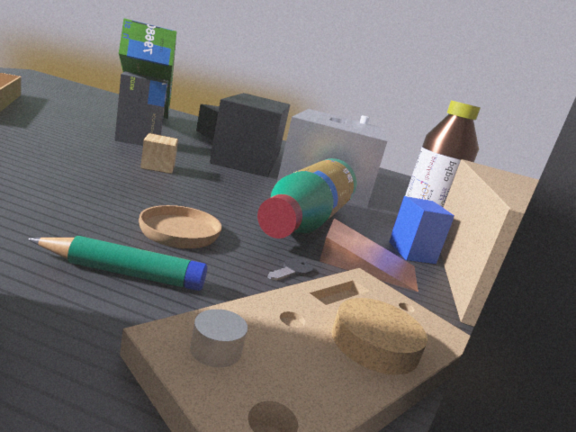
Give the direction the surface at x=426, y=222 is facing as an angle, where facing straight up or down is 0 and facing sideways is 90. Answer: Approx. 90°.
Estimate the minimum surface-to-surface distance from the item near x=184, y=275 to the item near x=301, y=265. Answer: Approx. 4.3 centimeters.
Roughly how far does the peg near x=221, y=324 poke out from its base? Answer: Approx. 1.3 centimeters.
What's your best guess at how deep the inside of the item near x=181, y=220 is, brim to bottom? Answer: Approx. 0.7 centimeters.
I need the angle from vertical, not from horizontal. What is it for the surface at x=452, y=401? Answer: Approx. 0°.
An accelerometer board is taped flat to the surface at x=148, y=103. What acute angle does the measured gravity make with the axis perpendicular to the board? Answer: Approx. 90°.
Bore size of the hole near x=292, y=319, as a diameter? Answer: Approx. 1.3 centimeters.
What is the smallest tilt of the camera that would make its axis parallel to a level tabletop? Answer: Approx. 19°.
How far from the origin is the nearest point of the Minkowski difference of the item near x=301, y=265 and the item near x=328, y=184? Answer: Approx. 1.6 centimeters.
